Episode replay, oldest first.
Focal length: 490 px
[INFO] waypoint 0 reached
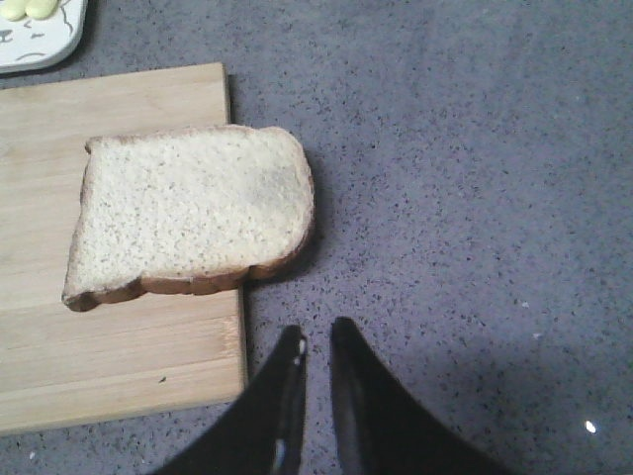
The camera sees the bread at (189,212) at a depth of 11 inches.
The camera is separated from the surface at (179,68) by 14 inches.
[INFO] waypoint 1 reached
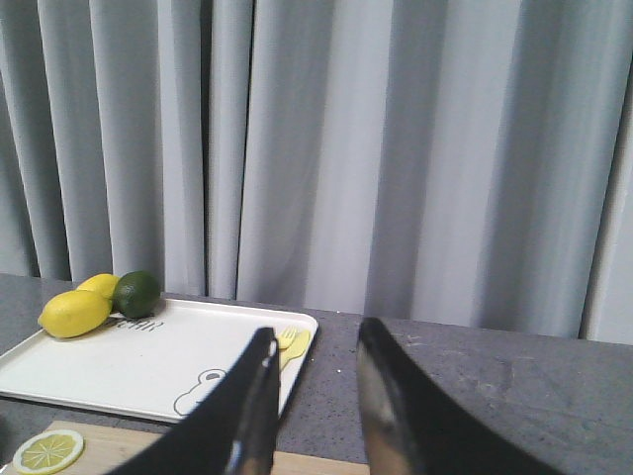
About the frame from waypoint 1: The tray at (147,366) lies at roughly 24 inches from the camera.
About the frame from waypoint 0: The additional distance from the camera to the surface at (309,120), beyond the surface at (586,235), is 2 inches.
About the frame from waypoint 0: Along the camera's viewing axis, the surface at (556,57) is 15 inches out.
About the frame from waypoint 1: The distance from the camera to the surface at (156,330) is 28 inches.
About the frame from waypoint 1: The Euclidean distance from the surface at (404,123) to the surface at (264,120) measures 8 inches.
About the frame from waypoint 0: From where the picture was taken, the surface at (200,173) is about 12 inches away.
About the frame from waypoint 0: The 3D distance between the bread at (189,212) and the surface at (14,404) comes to 5 inches.
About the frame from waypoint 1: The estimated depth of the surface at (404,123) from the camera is 28 inches.
